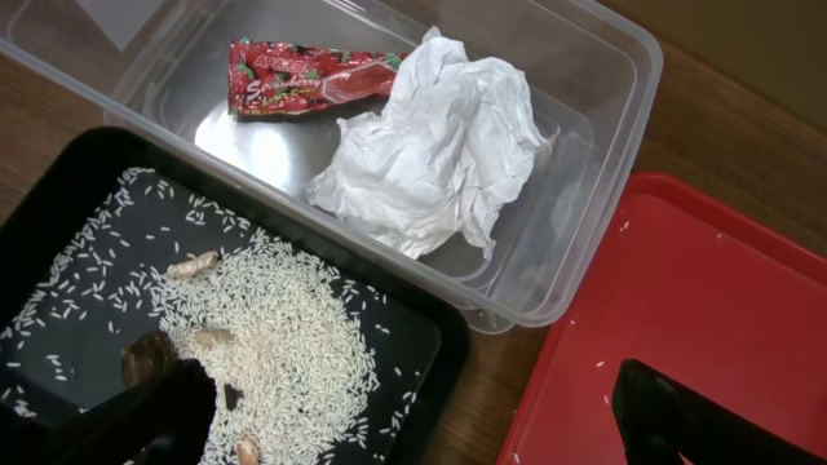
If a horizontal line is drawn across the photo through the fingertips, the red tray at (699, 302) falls above it.
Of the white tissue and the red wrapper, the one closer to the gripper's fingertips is the white tissue.
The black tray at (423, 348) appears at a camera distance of 29 cm.
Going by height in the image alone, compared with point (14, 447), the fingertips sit higher.
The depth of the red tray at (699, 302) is 32 cm.
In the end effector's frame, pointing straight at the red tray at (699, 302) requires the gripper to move down.
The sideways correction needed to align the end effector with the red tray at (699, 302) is 22 cm to the right.
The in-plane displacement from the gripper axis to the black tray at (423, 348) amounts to 1 cm to the right and 12 cm down.
